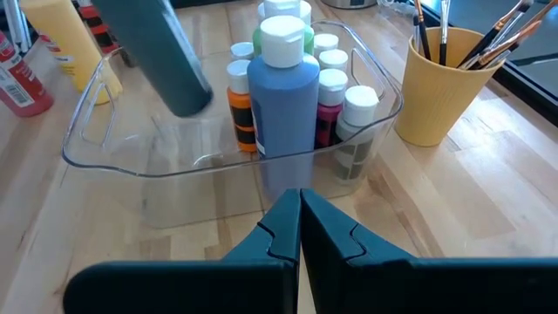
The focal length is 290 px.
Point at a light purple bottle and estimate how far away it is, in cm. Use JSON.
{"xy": [283, 70], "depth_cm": 18.2}
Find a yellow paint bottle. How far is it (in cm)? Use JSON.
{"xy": [53, 17], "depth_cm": 31.3}
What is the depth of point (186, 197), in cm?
23.2
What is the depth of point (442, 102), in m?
0.268
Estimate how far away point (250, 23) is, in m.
0.552
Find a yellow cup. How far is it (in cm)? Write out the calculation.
Position in the image: (440, 87)
Edge pixels: (407, 58), (467, 106)
Size in the image = sqrt((467 - 407)**2 + (106 - 58)**2) = 77 px
Actual size ~ 7.3 cm
Distance from the camera = focal length * actual size / size in the image = 290 * 7.3 / 77 = 27.5 cm
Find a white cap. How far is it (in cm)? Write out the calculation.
Position in the image: (282, 36)
Edge pixels: (261, 41), (303, 41)
Size in the image = 303 - 261 = 42 px
Actual size ~ 2.6 cm
Distance from the camera = focal length * actual size / size in the image = 290 * 2.6 / 42 = 18.0 cm
